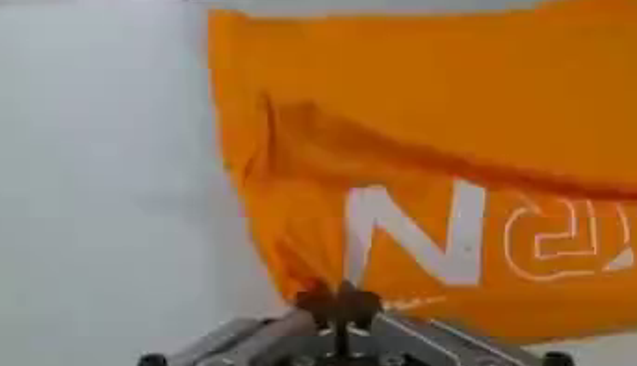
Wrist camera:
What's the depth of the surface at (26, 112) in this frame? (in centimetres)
The camera is 34 cm from the surface at (26, 112).
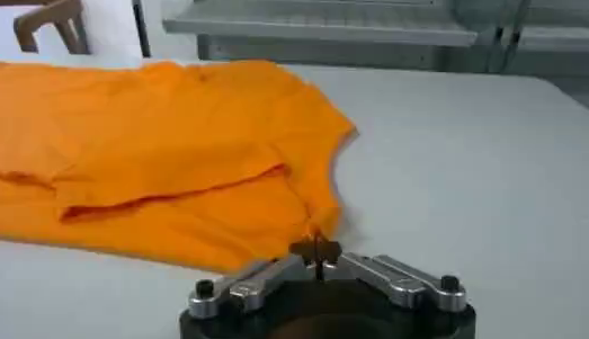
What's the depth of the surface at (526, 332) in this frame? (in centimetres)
The camera is 18 cm from the surface at (526, 332).
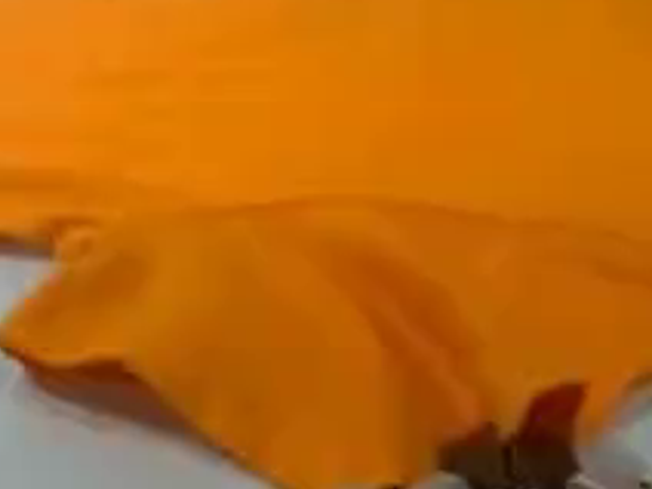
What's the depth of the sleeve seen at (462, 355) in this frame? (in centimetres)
The camera is 25 cm from the sleeve seen at (462, 355).
